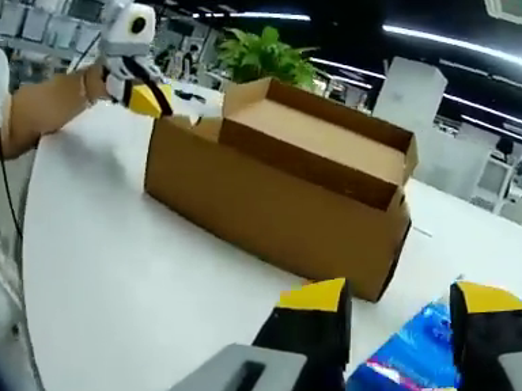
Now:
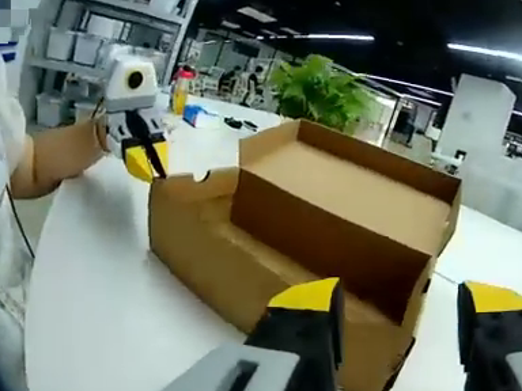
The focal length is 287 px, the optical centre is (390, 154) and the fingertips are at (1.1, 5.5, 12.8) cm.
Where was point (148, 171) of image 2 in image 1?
[157, 107]
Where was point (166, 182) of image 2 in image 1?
[170, 119]
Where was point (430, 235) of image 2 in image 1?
[393, 172]
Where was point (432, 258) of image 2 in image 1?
[400, 186]
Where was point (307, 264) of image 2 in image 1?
[297, 190]
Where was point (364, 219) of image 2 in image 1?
[338, 157]
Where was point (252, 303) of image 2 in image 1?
[252, 221]
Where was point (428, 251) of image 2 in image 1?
[395, 182]
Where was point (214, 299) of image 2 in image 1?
[212, 224]
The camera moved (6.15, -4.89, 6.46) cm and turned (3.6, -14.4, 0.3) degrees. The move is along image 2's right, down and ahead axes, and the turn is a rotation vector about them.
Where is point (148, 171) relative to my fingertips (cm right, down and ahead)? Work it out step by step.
In image 1: (157, 107)
Lens distortion: too large to triangulate
Depth by eye ≈ 20.8 cm
Right of the camera ≈ -24.0 cm
Down from the camera ≈ 1.7 cm
From the fingertips = (right, down, depth) - fingertips = (-24.0, 1.7, 20.8) - (1.1, 5.5, 12.8) = (-25.1, -3.8, 8.0) cm
If I closed now, would that point be between the fingertips? no
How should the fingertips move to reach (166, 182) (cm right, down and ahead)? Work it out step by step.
In image 1: (170, 119)
Lens distortion: too large to triangulate
Depth by eye ≈ 22.8 cm
Right of the camera ≈ -23.1 cm
Down from the camera ≈ 2.9 cm
From the fingertips = (right, down, depth) - fingertips = (-23.1, 2.9, 22.8) - (1.1, 5.5, 12.8) = (-24.2, -2.6, 10.0) cm
If I closed now, would that point be between the fingertips? no
